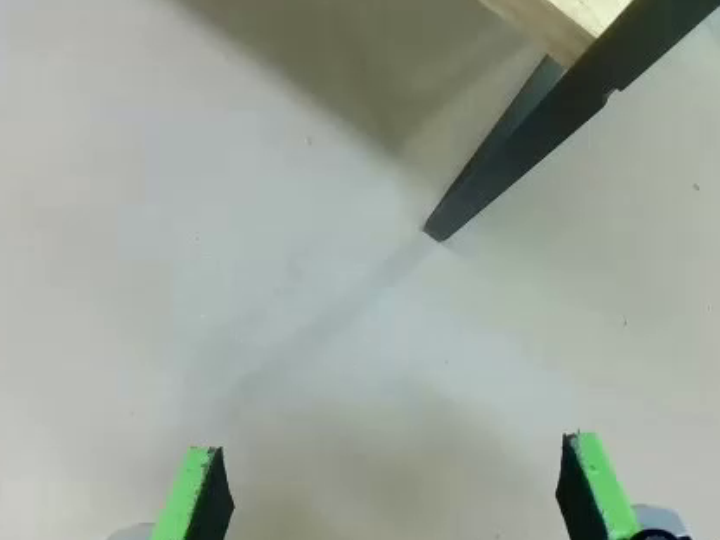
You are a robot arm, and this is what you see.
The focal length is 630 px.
Work out how far the point at 49,395 is from the point at 182,364. Report lengths in centimetres. 6.1 cm
What's the length of the vector from the point at 528,478 to the point at 383,392? Report lengths in centimetres. 7.7 cm
Depth reading at the point at 383,392? Report lengths in centimetres. 25.5 cm
What's the z-distance of the point at 528,478 from the camera? Report lengths in centimetres. 25.7 cm
Let me know the depth of the point at 11,407. Report lengths in centimetres. 23.5 cm
Do you think the point at 49,395 or the point at 691,49 is closer to the camera? the point at 49,395
